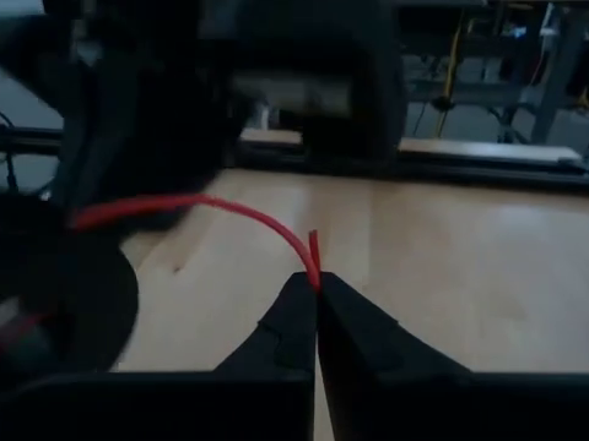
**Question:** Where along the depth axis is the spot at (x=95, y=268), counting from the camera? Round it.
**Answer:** Roughly 11 cm.

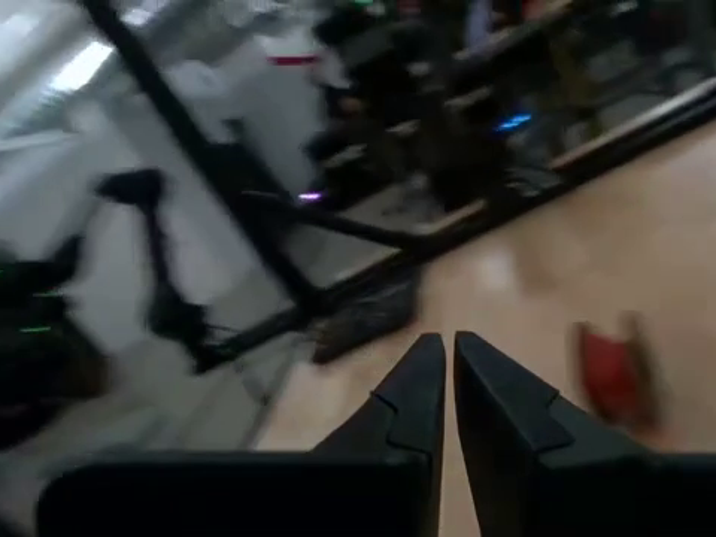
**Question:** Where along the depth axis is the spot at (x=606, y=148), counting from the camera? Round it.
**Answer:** Roughly 70 cm.

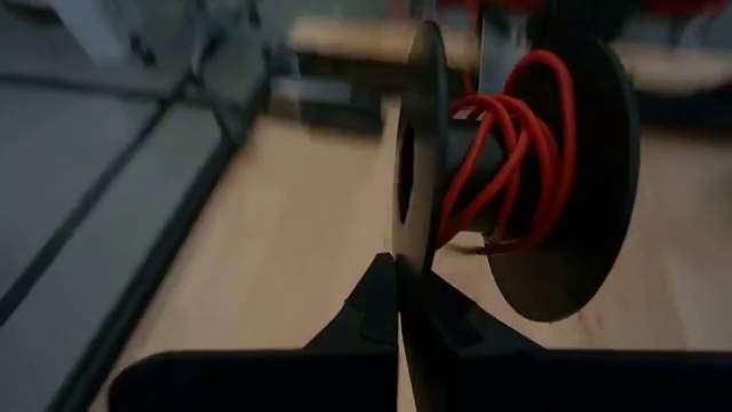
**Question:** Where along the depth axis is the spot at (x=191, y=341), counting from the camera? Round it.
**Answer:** Roughly 32 cm.

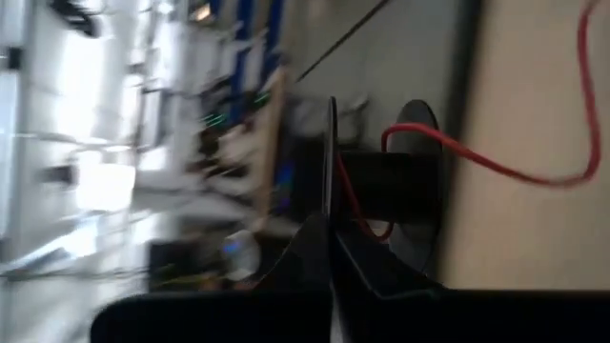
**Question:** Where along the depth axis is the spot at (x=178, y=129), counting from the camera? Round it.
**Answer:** Roughly 434 cm.

